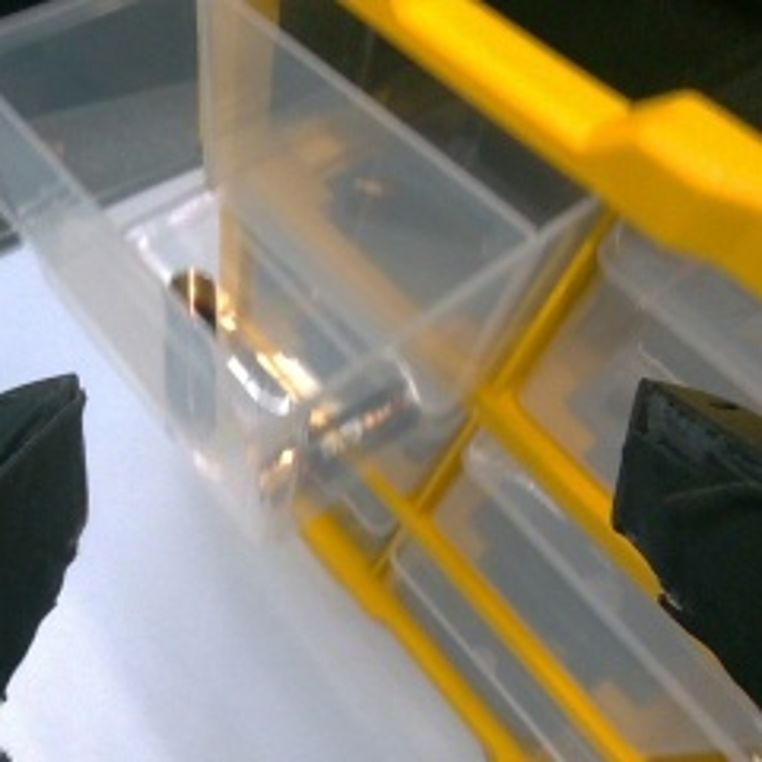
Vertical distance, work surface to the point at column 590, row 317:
26 centimeters
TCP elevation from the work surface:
29 centimeters
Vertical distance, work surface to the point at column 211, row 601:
0 centimeters
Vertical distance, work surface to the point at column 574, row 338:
25 centimeters
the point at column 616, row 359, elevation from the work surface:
26 centimeters
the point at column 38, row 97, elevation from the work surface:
28 centimeters
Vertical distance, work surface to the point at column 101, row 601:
0 centimeters
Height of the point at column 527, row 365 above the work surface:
23 centimeters
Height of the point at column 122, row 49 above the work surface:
28 centimeters
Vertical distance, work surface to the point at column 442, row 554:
12 centimeters
